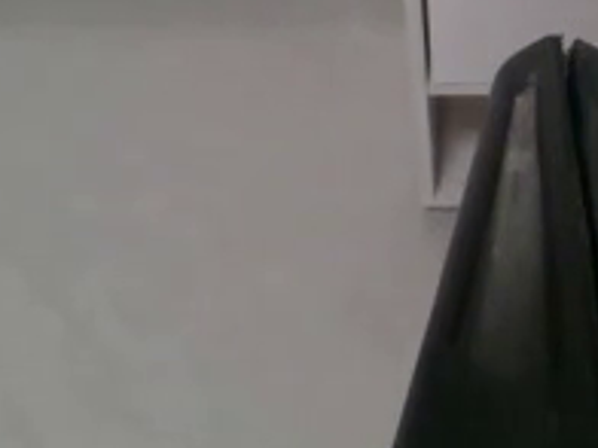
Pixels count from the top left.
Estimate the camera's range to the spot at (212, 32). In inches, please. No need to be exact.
28 in.
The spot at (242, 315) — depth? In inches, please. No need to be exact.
24 in.
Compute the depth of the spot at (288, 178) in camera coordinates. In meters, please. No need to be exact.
0.65 m.
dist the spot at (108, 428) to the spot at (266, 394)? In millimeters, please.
87 mm.
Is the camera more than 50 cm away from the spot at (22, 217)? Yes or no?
Yes.
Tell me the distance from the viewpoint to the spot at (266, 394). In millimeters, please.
580 mm.
